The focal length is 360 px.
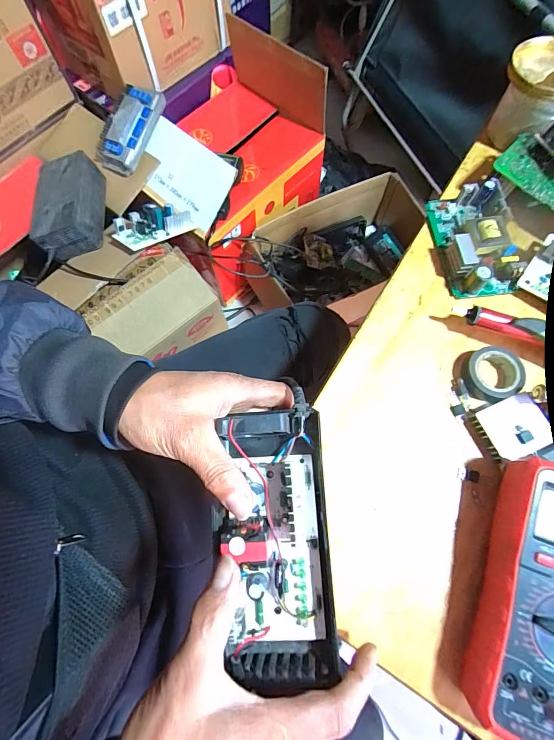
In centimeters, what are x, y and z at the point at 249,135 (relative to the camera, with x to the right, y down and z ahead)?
(-6.4, -54.7, 84.4)

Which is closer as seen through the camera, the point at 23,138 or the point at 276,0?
the point at 23,138

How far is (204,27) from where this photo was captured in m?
0.771

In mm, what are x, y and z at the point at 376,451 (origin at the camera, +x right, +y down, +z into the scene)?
(90, 73, 329)

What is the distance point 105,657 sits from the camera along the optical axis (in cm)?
29.2

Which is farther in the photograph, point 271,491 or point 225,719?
point 271,491

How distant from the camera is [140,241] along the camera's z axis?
658mm

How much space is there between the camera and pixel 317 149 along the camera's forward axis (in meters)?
0.811

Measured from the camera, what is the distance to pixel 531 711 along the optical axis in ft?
0.760

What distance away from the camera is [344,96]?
120.4 cm

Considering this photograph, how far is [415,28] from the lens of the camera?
0.775 m

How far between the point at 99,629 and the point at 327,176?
1.194 meters

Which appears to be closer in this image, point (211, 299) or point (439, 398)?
point (439, 398)

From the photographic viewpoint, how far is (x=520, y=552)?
25.5 centimetres

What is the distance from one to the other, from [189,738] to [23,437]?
0.820ft

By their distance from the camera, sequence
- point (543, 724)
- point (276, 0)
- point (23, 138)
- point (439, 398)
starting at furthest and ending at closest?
point (276, 0)
point (23, 138)
point (439, 398)
point (543, 724)

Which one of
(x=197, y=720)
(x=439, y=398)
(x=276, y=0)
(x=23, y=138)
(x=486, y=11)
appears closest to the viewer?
(x=197, y=720)

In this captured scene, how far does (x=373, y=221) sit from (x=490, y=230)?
2.314 feet

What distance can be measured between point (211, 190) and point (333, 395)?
1.832ft

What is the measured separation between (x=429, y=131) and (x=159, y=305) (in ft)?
2.398

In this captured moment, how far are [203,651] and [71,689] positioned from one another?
0.451ft

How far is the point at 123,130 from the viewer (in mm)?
705

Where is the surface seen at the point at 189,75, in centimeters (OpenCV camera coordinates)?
(-19.5, -65.8, 81.0)
